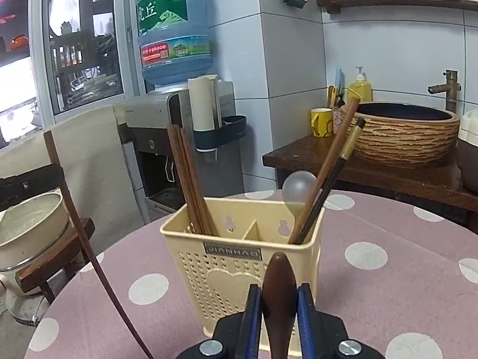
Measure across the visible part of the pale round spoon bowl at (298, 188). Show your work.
Actual size ≈ 3.9 cm
Edge pixels: (287, 207), (305, 171)
Size in the image = √((305 − 287)² + (207 − 171)²) = 40 px
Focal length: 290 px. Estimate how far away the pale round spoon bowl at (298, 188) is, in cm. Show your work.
Distance from the camera = focal length × actual size / size in the image = 290 × 3.9 / 40 = 28.3 cm
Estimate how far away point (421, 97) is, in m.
0.948
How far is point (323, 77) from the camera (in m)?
1.125
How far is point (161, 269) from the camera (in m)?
0.452
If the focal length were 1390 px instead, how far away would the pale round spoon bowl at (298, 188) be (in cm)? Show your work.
Distance from the camera = focal length × actual size / size in the image = 1390 × 3.9 / 40 = 135.5 cm
